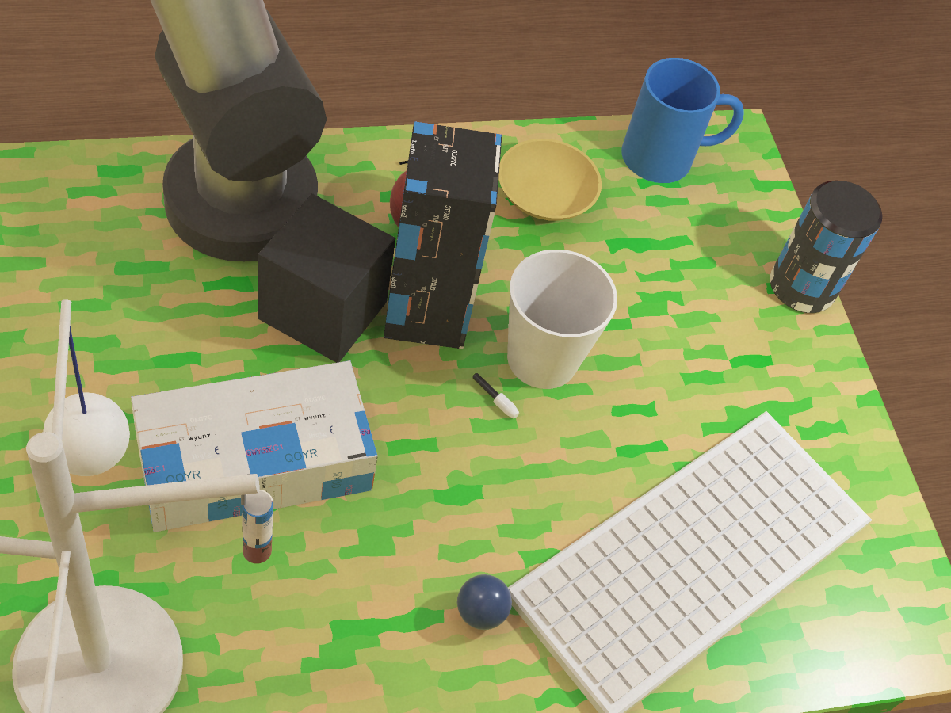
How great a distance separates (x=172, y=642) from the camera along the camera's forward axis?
0.99 metres

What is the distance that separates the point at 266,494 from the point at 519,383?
0.42m

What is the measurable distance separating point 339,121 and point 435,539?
62.26 inches

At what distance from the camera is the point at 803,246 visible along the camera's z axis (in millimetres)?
1213

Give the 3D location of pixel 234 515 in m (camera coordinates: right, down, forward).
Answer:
(-0.192, 0.127, 1.070)

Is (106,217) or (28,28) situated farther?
(28,28)

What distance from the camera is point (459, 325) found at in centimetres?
116.6

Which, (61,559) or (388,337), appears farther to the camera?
(388,337)

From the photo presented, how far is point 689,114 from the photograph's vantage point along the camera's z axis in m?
1.26

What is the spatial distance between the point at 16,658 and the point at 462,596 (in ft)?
1.08

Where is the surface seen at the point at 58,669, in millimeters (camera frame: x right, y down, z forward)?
(-302, 226, 971)

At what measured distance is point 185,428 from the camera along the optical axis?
3.429ft

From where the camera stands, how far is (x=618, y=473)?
3.758 feet

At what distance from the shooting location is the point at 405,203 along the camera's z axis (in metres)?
1.04

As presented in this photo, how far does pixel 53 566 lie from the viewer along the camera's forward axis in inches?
40.51

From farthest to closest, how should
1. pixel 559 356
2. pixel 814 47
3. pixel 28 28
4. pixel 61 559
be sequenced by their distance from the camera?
pixel 814 47 → pixel 28 28 → pixel 559 356 → pixel 61 559

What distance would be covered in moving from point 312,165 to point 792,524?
540mm
